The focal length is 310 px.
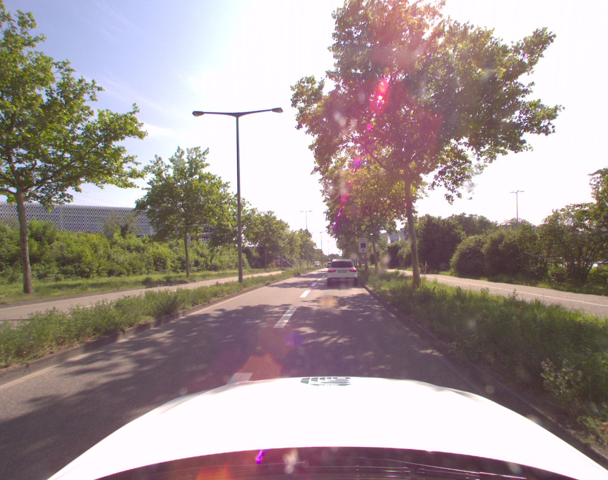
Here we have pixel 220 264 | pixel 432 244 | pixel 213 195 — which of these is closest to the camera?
pixel 213 195

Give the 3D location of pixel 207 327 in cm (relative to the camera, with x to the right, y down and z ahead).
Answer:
(-223, 203, 719)

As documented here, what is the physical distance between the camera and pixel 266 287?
18.0 metres

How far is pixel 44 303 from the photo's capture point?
13187 millimetres

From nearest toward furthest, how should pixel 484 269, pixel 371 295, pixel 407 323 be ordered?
1. pixel 407 323
2. pixel 371 295
3. pixel 484 269

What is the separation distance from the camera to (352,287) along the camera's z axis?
1694cm

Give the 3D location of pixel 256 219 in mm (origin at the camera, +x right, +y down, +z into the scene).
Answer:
(-6941, -2980, 46314)

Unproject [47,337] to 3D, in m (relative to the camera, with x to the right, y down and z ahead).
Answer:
(-3.99, 1.52, 4.95)

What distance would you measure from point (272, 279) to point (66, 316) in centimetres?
1621

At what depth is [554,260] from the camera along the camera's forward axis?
14352mm

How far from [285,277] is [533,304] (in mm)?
20476

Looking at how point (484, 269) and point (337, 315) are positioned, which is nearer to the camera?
point (337, 315)

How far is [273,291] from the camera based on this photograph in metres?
15.7

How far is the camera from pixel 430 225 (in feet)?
110

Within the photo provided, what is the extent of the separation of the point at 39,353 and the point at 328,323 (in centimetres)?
518

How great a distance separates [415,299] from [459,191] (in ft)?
24.9

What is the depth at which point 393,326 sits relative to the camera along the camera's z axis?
671 centimetres

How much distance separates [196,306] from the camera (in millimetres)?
9835

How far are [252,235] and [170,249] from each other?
52.2 ft

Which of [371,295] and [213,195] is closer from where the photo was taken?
[371,295]

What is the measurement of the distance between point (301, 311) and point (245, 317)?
66.8 inches

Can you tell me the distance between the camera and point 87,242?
38157 mm

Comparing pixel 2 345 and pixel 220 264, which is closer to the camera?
pixel 2 345
